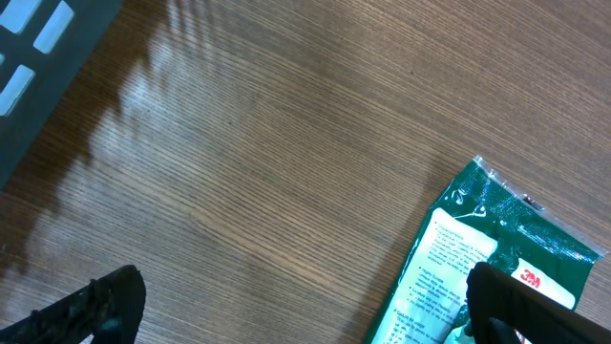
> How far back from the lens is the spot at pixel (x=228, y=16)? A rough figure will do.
~217 mm
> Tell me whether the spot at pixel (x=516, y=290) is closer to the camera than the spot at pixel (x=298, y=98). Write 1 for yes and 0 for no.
1
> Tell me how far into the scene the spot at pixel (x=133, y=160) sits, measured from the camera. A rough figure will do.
~202 mm
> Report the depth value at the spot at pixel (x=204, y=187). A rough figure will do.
~208 mm
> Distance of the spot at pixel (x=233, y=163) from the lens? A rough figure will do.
~211 mm
